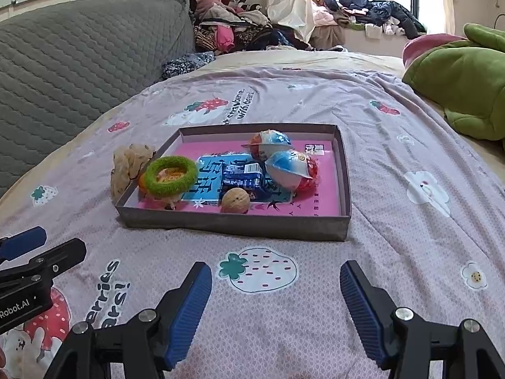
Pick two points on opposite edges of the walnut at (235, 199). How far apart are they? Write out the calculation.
Actual span ≈ 3.4 cm
Edge pixels: (221, 199), (250, 201)
Span in pixels = sqrt((250 - 221)^2 + (201 - 199)^2) = 29 px
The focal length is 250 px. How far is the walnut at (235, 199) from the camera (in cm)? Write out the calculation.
Distance = focal length * actual span / span in pixels = 250 * 3.4 / 29 = 29.3 cm
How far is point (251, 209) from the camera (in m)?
0.302
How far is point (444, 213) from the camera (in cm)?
26.4
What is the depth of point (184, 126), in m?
0.513
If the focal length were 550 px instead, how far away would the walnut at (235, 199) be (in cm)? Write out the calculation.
Distance = focal length * actual span / span in pixels = 550 * 3.4 / 29 = 64.5 cm
